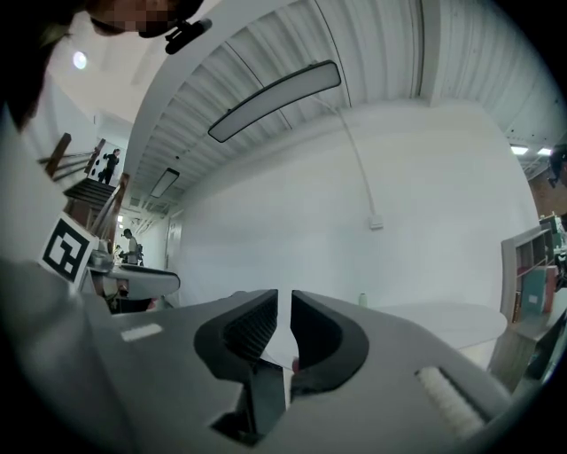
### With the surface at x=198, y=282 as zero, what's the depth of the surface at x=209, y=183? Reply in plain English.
Roughly 0.37 metres farther from the camera.

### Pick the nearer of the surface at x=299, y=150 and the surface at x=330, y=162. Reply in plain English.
The surface at x=330, y=162 is closer.

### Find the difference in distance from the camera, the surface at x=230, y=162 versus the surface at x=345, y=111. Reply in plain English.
The gap is 0.71 metres.

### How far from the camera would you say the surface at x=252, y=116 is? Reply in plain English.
Looks like 0.89 metres.

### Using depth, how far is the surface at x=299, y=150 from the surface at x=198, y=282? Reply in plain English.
2.13 metres

